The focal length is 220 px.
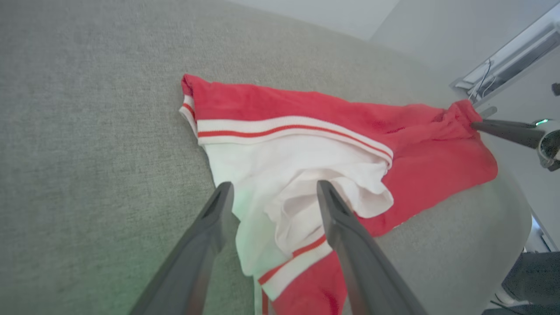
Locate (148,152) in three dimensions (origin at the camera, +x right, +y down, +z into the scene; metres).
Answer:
(-0.084, 0.001, 0.138)

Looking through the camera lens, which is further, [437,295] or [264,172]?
[437,295]

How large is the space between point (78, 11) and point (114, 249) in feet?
0.638

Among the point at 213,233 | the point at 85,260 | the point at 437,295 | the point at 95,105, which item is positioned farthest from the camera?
the point at 437,295

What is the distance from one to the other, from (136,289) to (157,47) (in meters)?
0.179

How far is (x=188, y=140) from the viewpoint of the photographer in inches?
6.00

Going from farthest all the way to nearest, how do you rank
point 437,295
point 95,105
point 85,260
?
1. point 437,295
2. point 95,105
3. point 85,260

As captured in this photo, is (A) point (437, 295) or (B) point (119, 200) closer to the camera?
(B) point (119, 200)

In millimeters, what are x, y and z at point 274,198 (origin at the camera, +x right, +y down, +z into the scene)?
(-2, 29, 132)

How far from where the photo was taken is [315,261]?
127 millimetres

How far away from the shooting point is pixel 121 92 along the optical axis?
0.487 ft

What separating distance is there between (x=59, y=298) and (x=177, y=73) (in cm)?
15.7

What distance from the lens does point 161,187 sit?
0.131m

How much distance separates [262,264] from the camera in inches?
4.80

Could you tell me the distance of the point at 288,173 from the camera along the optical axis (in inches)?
5.69

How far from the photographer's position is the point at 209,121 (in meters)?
0.150

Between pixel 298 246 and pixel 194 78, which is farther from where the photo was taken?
pixel 194 78

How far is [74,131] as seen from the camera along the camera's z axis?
0.124 m

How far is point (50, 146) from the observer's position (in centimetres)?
11.6

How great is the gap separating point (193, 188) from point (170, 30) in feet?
0.514

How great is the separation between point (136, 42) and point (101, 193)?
129 millimetres

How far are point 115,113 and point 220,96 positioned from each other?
0.069 m

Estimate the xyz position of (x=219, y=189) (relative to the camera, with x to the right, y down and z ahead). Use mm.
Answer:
(-27, 17, 98)
